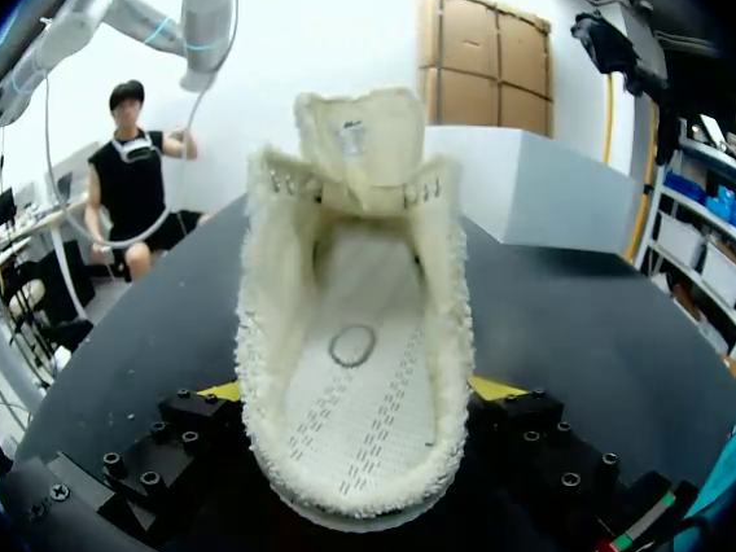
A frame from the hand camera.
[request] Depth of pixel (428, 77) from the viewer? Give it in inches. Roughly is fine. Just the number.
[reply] 43
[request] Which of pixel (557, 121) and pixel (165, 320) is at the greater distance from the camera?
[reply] pixel (557, 121)
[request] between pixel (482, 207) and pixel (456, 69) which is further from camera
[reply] pixel (456, 69)
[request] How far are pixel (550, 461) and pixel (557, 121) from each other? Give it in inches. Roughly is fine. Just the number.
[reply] 71
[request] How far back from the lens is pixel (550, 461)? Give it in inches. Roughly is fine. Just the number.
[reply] 2
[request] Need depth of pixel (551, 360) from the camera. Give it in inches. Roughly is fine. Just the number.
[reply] 5
